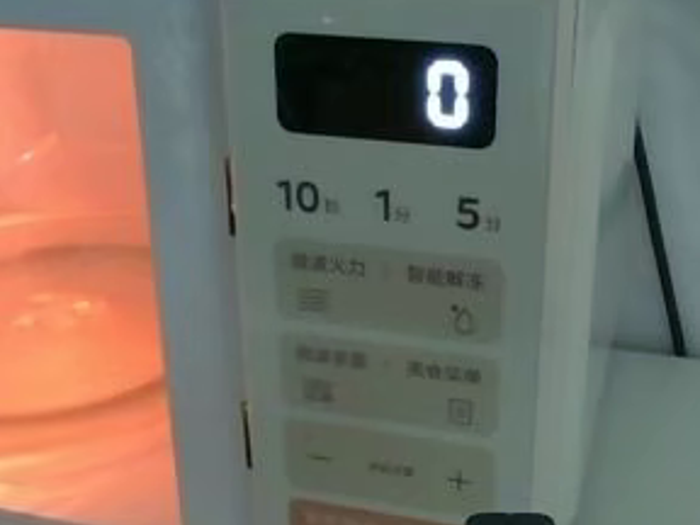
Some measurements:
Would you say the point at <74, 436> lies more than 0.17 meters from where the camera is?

Yes.

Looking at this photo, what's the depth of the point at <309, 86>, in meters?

0.222 meters.

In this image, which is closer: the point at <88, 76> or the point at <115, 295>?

The point at <115, 295>.

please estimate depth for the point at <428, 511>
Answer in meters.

0.259 meters.

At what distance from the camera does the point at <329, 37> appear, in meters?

0.216 meters.

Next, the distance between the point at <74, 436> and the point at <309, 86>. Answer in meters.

0.225 meters.

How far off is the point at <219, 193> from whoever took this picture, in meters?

0.242 meters.

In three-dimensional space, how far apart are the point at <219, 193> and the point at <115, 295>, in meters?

0.265 meters.

